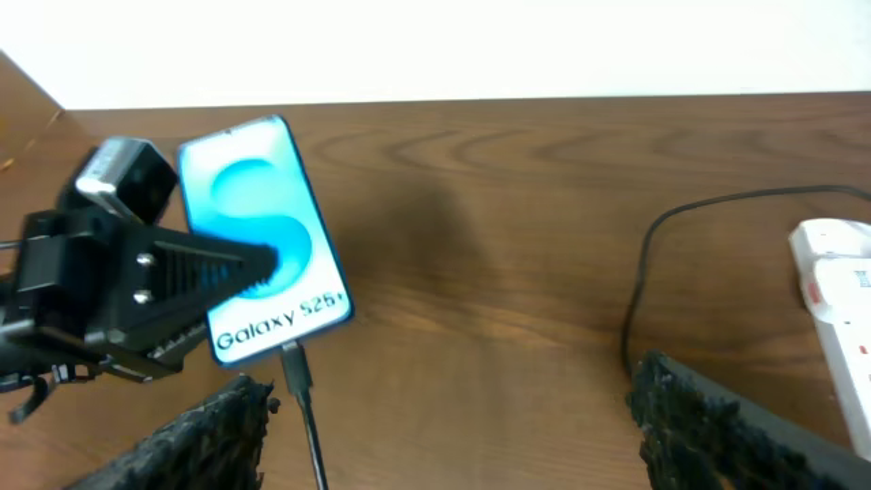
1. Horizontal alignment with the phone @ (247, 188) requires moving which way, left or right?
Left
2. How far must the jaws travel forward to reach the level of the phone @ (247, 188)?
0.186 m
